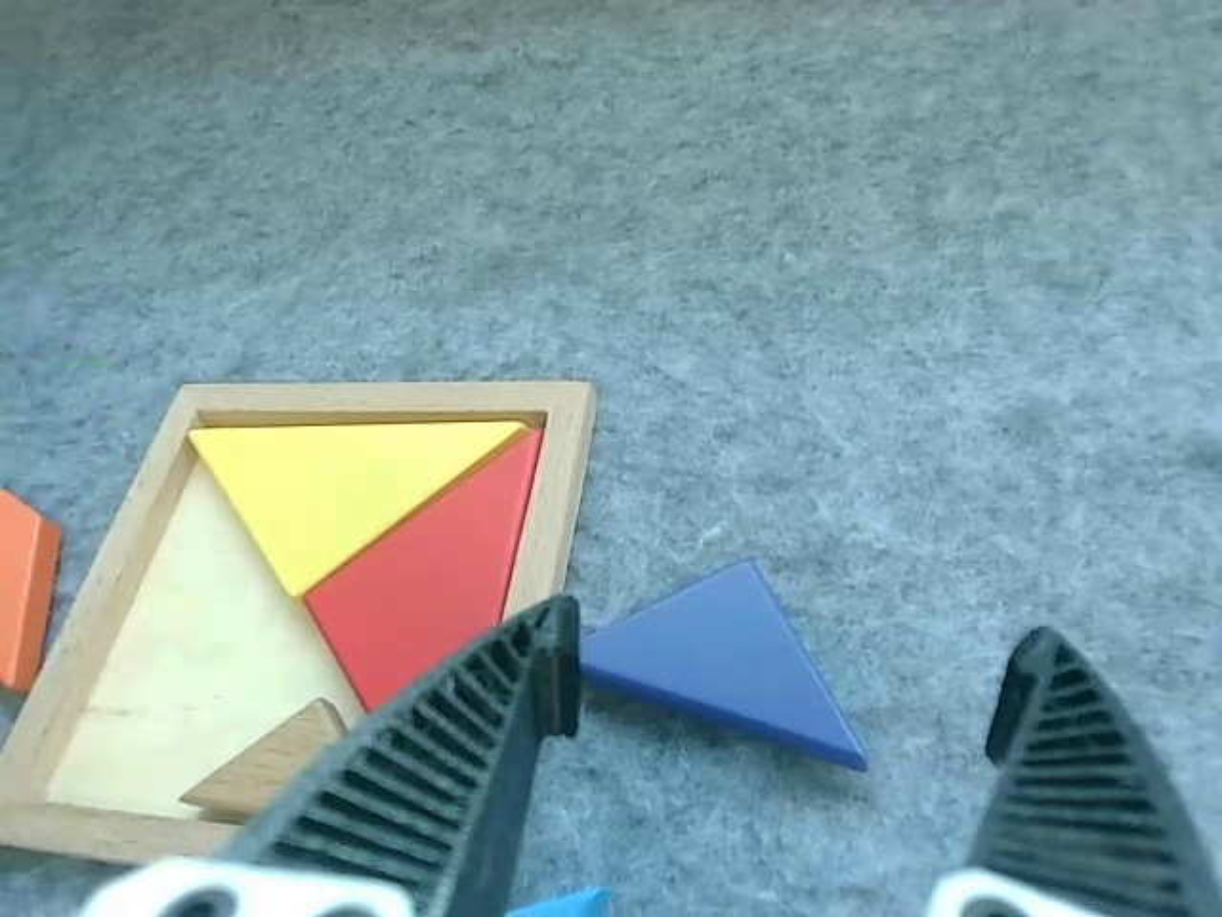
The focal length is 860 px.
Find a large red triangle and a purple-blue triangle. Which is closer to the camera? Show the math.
Large red triangle: at (426, 587), depth: about 19.3 cm
Purple-blue triangle: at (715, 650), depth: about 17.3 cm
Compare the depths: 17.3 < 19.3
Answer: purple-blue triangle
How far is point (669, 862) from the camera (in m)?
0.163
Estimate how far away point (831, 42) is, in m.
0.289
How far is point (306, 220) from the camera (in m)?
0.290
